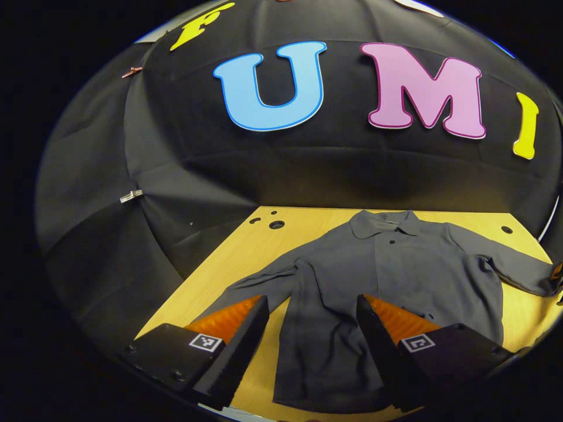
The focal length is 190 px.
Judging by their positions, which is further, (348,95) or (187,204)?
(187,204)

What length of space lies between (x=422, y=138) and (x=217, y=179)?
0.706 metres

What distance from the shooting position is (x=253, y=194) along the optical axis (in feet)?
2.321

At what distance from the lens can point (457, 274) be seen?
0.230 meters

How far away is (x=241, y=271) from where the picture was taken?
428 mm

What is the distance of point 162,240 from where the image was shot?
0.674 m

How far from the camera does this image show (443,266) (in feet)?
0.865

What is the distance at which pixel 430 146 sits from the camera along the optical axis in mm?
355

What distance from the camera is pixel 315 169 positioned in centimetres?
54.5

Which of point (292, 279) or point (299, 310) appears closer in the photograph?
point (299, 310)

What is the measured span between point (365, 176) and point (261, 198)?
389 millimetres

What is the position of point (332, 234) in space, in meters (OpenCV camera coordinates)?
(0.133, 0.069, 0.474)

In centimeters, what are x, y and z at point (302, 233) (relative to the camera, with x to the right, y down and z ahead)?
(6.1, 7.4, 53.4)

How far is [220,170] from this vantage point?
66.4 cm

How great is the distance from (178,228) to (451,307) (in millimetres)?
903

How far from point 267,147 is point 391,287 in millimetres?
528

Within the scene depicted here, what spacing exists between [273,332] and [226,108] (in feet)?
2.151

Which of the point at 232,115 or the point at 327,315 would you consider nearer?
the point at 327,315

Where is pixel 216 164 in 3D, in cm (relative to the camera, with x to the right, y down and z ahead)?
(-24.4, -19.3, 64.8)

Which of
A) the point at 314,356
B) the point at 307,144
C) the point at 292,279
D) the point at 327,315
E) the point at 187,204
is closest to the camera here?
the point at 314,356

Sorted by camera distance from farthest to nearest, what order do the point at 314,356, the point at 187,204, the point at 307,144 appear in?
the point at 187,204, the point at 307,144, the point at 314,356

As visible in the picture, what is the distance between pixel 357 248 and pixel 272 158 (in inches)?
15.29

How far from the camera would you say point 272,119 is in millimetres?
471
